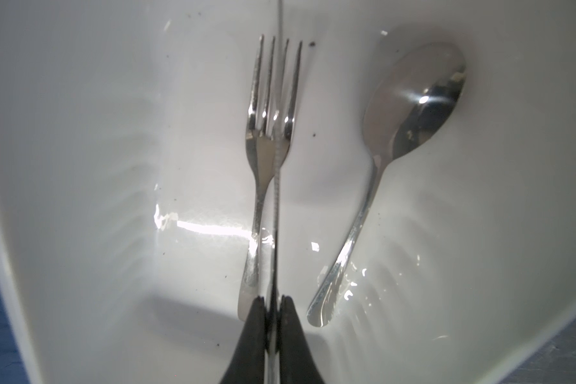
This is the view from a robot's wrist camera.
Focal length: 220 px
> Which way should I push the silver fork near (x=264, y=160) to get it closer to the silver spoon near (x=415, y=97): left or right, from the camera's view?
Right
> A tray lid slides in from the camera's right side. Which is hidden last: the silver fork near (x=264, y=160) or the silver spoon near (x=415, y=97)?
The silver fork
